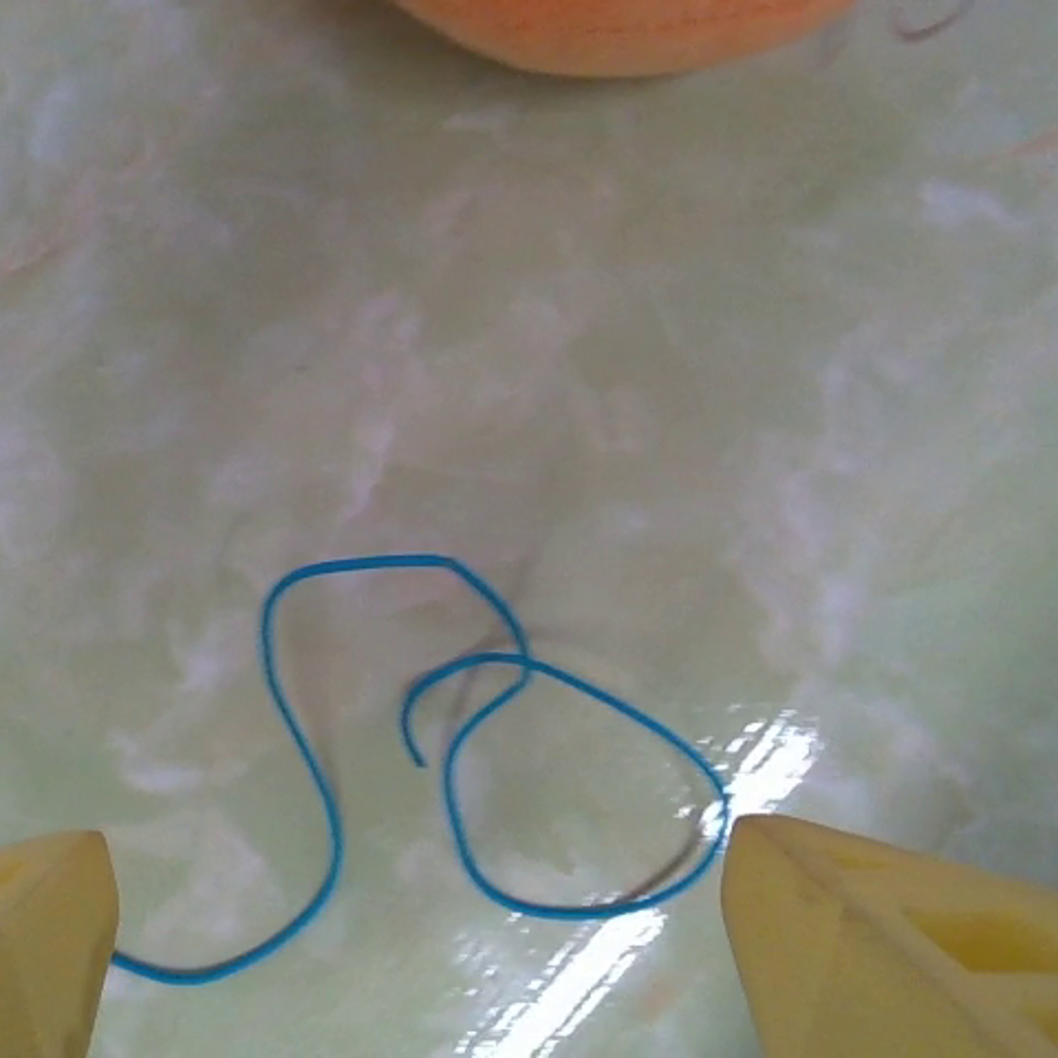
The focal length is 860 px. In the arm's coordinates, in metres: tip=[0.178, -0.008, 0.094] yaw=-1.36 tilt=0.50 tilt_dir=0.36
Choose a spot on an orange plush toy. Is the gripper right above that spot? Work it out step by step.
Orange plush toy: at (580, 38)
Going straight down, the gripper lands at: (450, 728)
Error right in the image ≈ 0.026 m
Error up in the image ≈ 0.117 m
Image right, in the arm's axes = (cos(yaw), sin(yaw)) = (cos(-1.36), sin(-1.36)) = (0.209, -0.978)
Image up, in the arm's axes = (-sin(yaw), cos(yaw)) = (0.978, 0.209)
Move = error right × image right + error up × image up = 0.026 × (0.209, -0.978) + 0.117 × (0.978, 0.209) = (0.120, -0.001) m
Goal = tip + move = (0.178, -0.008) + (0.120, -0.001) = (0.298, -0.009) m
Distance to move = √(0.120² + (-0.001)²) = 0.120 m
Lined up (within 0.02 m)? 0.120 ≥ 0.02, so no
